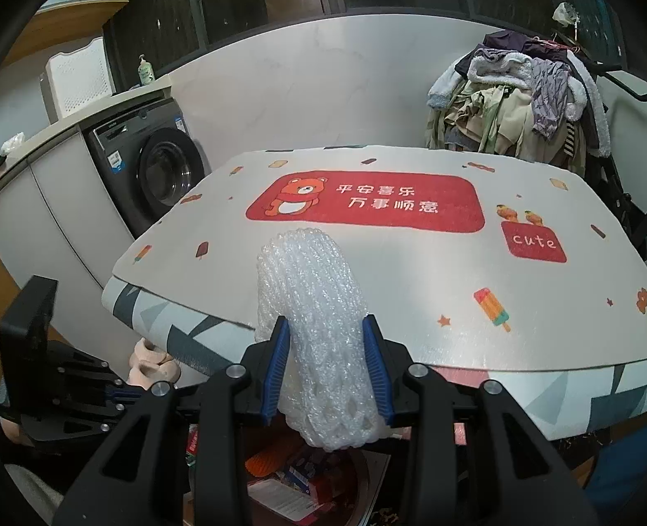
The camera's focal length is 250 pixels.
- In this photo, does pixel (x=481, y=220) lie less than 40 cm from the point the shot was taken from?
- yes
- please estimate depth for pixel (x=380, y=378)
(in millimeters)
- about 76 mm
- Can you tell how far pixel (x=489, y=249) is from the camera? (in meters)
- about 0.255 m
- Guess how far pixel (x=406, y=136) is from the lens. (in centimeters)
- about 111.1 cm
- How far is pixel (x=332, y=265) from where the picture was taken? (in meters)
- about 0.128 m
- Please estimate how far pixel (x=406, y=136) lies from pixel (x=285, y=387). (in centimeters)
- about 128.9 cm
